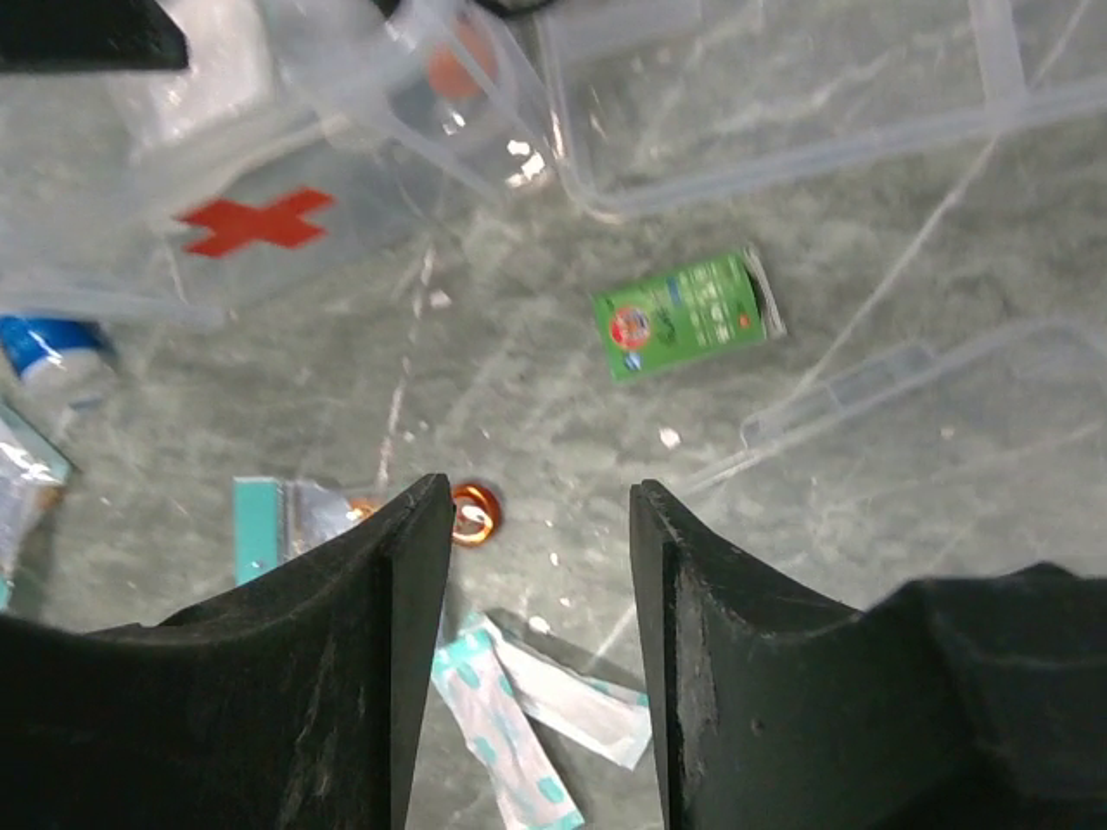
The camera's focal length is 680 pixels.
Camera distance of the green packet @ (x=713, y=306)?
Maybe 23.7 centimeters.
Camera distance of the red cross @ (x=236, y=225)?
Maybe 24.0 centimeters.
Please work out how wide the green packet @ (x=713, y=306) is.
My estimate is 3.2 centimeters.
Next: overall length of the green packet @ (x=713, y=306).
6.3 centimeters or so.
